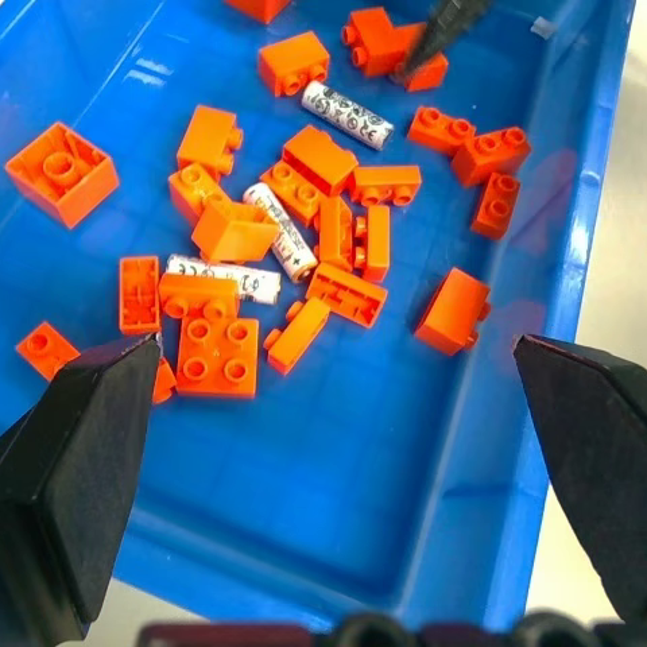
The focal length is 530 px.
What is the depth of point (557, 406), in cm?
8.9
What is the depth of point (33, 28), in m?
0.200
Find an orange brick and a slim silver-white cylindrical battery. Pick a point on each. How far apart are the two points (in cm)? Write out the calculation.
Orange brick: pixel (460, 306), depth ≈ 21.3 cm
Slim silver-white cylindrical battery: pixel (367, 127), depth ≈ 24.8 cm
Difference in the image plane ≈ 9.1 cm
Depth difference = 24.8 − 21.3 = 3.5 cm
Total distance = √(difference in the image plane² + depth difference²) = √(9.1² + 3.5²) = 9.7 cm
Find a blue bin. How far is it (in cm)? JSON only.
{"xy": [379, 481], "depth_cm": 19.8}
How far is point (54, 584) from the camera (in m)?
0.065
